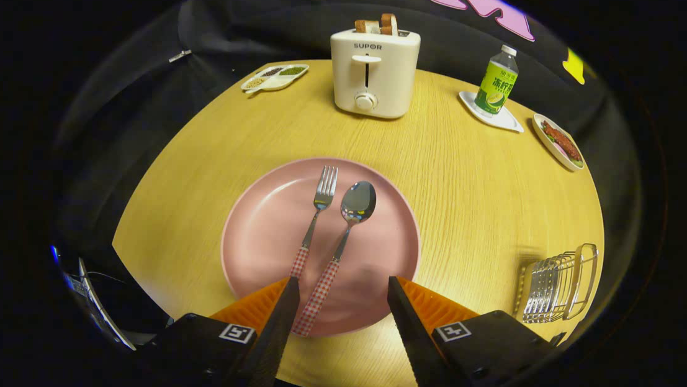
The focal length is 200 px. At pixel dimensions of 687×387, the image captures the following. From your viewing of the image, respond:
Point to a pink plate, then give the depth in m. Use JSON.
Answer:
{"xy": [266, 220], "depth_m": 0.214}

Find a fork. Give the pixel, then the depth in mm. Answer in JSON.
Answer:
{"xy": [316, 217], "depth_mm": 214}

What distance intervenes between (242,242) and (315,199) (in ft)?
0.324

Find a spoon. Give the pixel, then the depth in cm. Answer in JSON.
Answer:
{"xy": [350, 220], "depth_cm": 21.1}

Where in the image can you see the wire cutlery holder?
(558,285)

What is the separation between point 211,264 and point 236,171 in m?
0.157

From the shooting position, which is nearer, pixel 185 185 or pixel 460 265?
pixel 460 265

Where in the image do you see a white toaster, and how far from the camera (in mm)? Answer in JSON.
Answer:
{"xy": [373, 74], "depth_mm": 239}

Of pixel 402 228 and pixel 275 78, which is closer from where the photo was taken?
pixel 402 228

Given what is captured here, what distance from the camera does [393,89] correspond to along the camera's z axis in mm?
257

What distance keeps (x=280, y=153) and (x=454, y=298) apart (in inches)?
12.27

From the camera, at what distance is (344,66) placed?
0.797 ft

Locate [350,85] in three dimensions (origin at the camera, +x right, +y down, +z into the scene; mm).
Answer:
(11, -192, 273)

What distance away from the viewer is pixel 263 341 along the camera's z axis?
0.060m

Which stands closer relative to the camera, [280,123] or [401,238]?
[401,238]

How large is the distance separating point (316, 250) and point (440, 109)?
0.369m

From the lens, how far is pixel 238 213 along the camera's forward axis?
0.203 metres

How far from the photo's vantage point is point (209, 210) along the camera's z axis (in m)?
0.236

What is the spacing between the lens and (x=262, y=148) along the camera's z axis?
0.297 metres

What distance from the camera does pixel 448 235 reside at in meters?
0.205

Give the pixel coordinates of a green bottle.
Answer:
[497,83]

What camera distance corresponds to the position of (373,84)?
255 mm

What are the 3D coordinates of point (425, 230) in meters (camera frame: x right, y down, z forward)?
(0.091, 0.046, 0.211)
